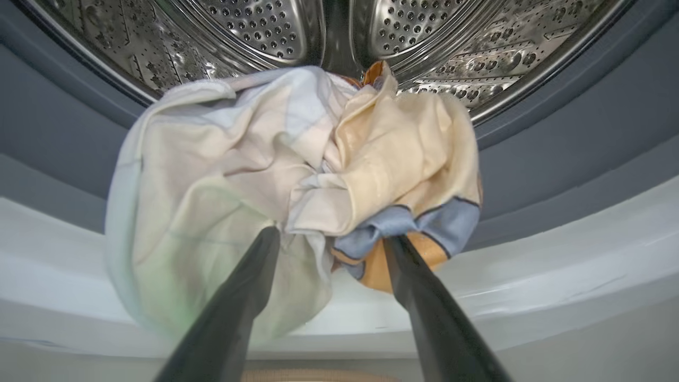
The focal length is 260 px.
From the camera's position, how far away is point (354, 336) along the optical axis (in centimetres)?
20.4

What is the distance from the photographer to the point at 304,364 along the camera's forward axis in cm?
27.2

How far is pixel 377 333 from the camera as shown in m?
0.202

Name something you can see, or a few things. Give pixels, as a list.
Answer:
- steel drum (254, 27)

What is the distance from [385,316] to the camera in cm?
19.8

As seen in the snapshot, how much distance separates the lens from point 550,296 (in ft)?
0.536

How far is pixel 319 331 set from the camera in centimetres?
20.2

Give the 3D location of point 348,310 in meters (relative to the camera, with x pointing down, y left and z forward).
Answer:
(0.097, -0.009, 0.200)

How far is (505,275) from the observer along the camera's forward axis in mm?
169

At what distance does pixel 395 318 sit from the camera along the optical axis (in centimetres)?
19.7
